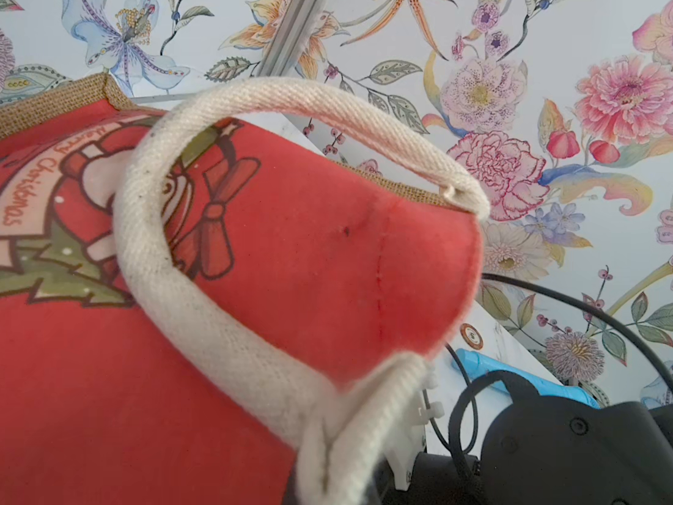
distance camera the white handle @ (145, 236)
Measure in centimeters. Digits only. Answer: 12.5
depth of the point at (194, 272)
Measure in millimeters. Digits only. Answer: 126
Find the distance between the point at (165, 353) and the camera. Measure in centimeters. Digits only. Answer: 11.3
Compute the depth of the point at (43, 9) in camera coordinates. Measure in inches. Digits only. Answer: 16.4
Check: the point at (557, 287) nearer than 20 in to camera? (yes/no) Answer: No
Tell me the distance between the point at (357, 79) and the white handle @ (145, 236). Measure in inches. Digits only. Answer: 25.7
